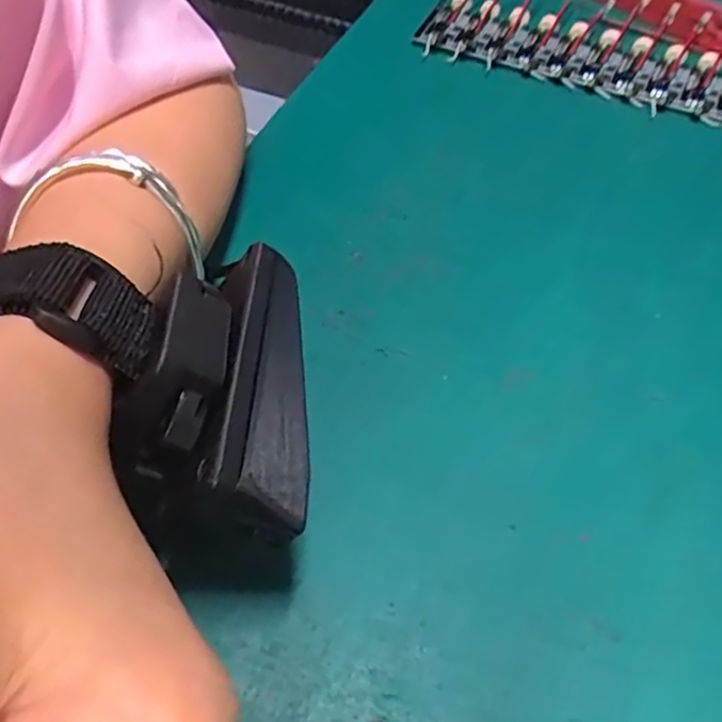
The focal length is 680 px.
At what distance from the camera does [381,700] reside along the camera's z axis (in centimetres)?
16.3

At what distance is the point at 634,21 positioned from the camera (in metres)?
0.37

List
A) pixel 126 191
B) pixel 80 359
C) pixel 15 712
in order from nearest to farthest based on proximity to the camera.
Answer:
pixel 15 712
pixel 80 359
pixel 126 191

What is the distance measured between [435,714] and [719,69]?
0.33 metres

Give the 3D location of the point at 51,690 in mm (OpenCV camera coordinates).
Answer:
(-46, 49, 98)

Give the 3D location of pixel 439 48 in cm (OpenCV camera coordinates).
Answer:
(3.9, -15.7, 35.3)

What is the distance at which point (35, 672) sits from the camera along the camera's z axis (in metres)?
0.10

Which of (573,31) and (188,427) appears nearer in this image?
(188,427)

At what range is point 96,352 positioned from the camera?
135 millimetres

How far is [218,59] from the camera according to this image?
250 millimetres

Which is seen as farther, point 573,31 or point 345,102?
point 345,102

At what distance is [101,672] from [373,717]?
0.270 feet

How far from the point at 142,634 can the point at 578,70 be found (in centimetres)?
33.7

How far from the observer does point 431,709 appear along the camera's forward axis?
0.16 meters

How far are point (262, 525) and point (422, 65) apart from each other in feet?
0.98

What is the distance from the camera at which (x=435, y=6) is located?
1.234 feet

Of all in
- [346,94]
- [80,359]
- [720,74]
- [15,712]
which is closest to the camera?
[15,712]

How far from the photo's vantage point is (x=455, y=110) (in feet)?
1.27

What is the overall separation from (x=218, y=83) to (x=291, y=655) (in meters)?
0.19

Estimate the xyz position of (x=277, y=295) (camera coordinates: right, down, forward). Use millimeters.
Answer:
(-21, -16, 165)

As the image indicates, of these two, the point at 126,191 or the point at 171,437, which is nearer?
the point at 171,437

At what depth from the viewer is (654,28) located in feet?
1.24
